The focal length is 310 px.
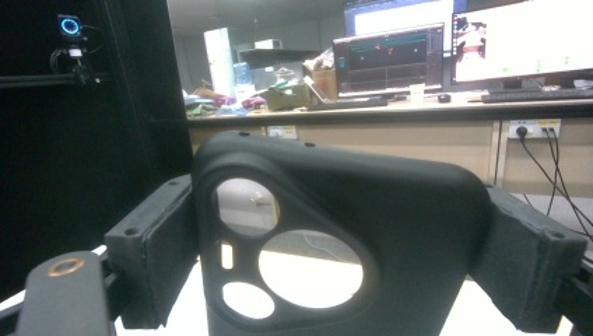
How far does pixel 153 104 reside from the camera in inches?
56.56

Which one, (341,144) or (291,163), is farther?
(341,144)

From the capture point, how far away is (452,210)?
7.6 centimetres

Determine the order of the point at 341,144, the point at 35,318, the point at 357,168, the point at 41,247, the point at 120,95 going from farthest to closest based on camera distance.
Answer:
1. the point at 341,144
2. the point at 120,95
3. the point at 41,247
4. the point at 357,168
5. the point at 35,318

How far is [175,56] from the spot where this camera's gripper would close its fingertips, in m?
1.422

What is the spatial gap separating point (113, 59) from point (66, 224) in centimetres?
74.1

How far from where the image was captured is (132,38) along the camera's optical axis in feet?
4.436

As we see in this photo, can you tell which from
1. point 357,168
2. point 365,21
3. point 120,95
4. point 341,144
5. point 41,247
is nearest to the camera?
point 357,168

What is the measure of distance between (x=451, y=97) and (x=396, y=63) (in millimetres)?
370

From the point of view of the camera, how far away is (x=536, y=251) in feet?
0.223

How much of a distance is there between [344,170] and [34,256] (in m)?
1.539

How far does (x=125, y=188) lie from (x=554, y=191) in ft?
6.540

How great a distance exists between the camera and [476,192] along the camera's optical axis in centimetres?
7.6

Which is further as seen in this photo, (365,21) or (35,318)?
(365,21)

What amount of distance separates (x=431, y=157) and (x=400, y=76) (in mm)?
541

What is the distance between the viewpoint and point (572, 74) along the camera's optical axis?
1.481m

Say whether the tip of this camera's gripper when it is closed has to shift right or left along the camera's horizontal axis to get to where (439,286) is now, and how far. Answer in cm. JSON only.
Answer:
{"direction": "right", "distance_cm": 3.1}

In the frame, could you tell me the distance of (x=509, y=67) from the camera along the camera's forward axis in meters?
1.560

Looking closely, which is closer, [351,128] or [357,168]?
[357,168]

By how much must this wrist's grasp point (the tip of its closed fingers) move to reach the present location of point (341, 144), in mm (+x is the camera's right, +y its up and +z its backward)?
(238, 134, -1545)

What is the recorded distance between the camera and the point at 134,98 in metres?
1.405

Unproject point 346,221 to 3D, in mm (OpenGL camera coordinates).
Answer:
(13, -14, -80)

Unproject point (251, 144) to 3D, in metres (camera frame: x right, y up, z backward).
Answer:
(-0.012, 0.006, -0.079)

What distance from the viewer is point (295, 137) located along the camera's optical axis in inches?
68.26

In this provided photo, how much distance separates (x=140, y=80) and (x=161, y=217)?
156.6cm

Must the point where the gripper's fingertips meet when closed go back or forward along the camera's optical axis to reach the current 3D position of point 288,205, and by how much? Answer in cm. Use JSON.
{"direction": "back", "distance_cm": 3.3}

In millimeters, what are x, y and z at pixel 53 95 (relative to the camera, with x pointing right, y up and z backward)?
(-975, 291, -1212)
